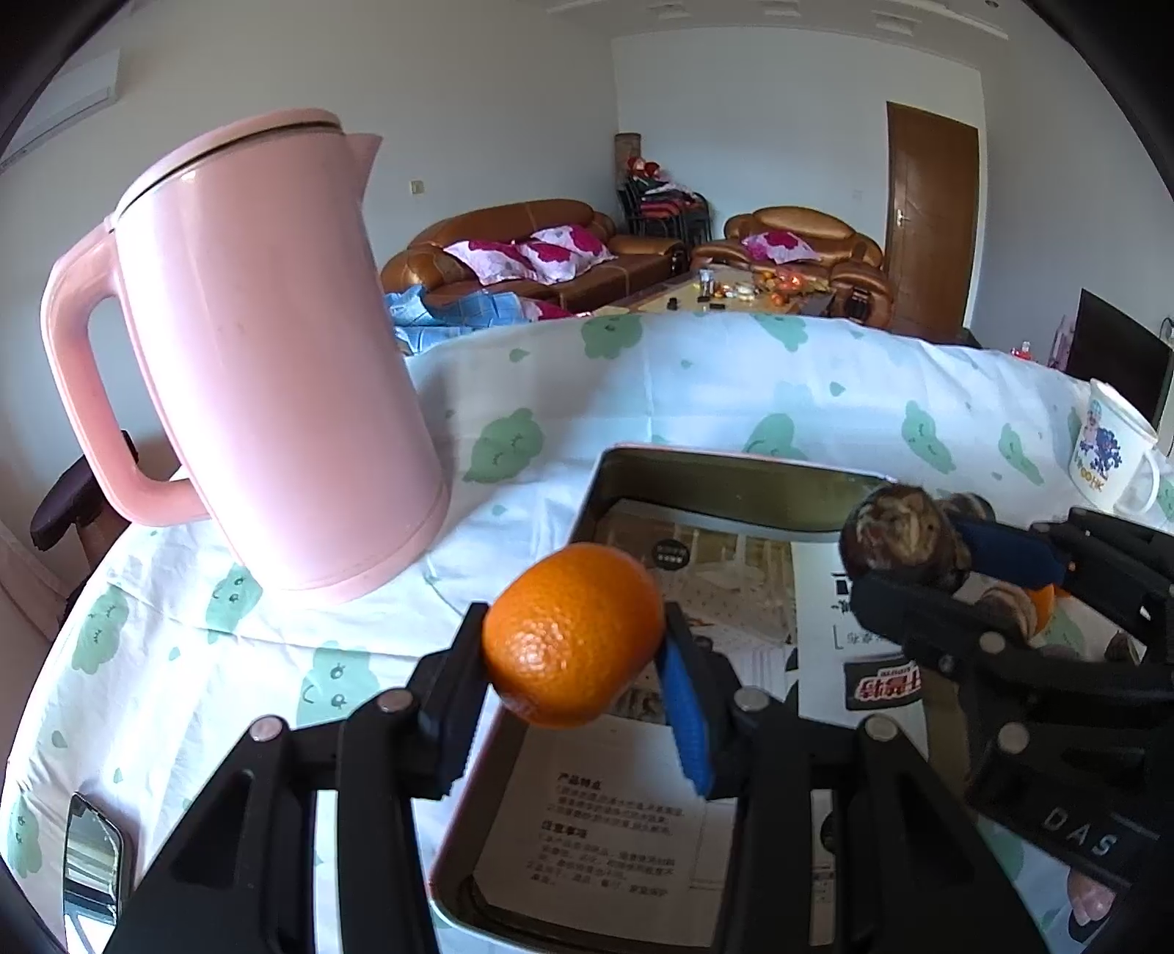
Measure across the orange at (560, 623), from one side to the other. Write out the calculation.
Actual size ≈ 3.5 cm
Opposite edges: (514, 581), (627, 685)
Size in the image = √((627 − 514)² + (685 − 581)²) = 154 px
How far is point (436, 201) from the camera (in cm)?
226.0
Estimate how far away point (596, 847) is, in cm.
11.5
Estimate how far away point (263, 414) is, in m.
0.156
